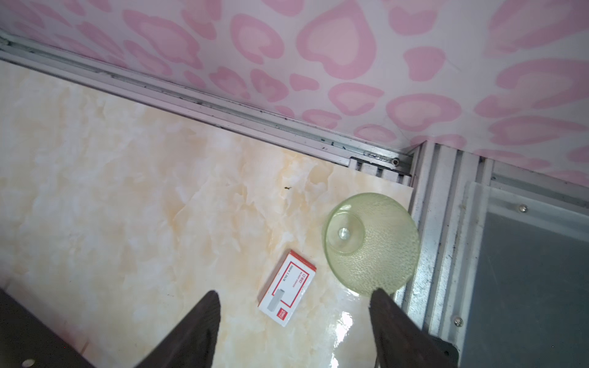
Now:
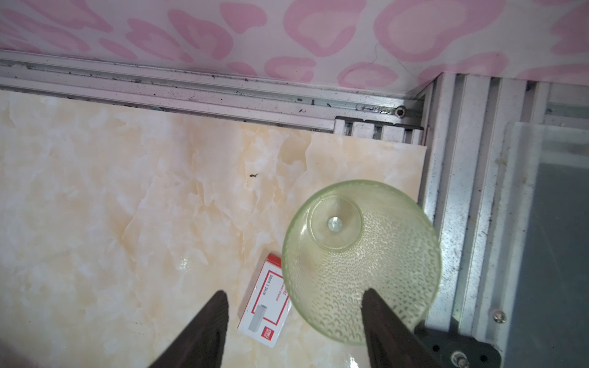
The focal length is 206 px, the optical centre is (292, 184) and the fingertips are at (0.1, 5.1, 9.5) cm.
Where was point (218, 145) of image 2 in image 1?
[264, 162]
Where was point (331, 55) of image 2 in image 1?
[354, 115]
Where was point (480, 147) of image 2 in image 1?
[449, 194]
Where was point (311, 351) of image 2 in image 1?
[313, 336]
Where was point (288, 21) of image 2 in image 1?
[332, 91]
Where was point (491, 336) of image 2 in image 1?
[452, 337]
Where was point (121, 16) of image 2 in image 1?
[215, 63]
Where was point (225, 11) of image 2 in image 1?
[292, 77]
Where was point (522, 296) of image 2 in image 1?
[474, 306]
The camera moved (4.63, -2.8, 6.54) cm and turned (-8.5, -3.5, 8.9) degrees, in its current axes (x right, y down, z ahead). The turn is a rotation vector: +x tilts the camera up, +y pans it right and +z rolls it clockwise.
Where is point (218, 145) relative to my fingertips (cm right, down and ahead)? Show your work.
Match in image 1: (264, 162)
Lens distortion: small
Without the rotation = (264, 162) rotated by (8.5, 3.5, -8.9) degrees = (271, 135)
Parallax in x = 271 - 218 = 53 px
Pixels from centre = 271 - 292 = -21 px
Depth = (focal length · move right - pixels from centre · move ahead) / parallax = (206 · 4.63 - (-21) · 6.54) / 53 = (953.78 - (-137.34)) / 53 = 1091.12 / 53 = 20.6 cm
Right of the camera ≈ -7.4 cm
Down from the camera ≈ -3.7 cm
From the fingertips = (right, down, depth) - fingertips = (-7.4, -3.7, 20.6) - (0.1, 5.1, 9.5) = (-7.5, -8.8, 11.1) cm
Would the fingertips close on that exact spot? no
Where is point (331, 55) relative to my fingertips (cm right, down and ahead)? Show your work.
Match in image 1: (354, 115)
Lens distortion: small
Without the rotation = (354, 115) rotated by (8.5, 3.5, -8.9) degrees = (358, 66)
Parallax in x = 358 - 331 = 27 px
Pixels from centre = 358 - 292 = 66 px
Depth = (focal length · move right - pixels from centre · move ahead) / parallax = (206 · 4.63 - 66 · 6.54) / 27 = (953.78 - 431.64) / 27 = 522.14 / 27 = 19.3 cm
Right of the camera ≈ 3.7 cm
Down from the camera ≈ -11.4 cm
From the fingertips = (right, down, depth) - fingertips = (3.7, -11.4, 19.3) - (0.1, 5.1, 9.5) = (3.6, -16.5, 9.8) cm
Would the fingertips close on that exact spot? no
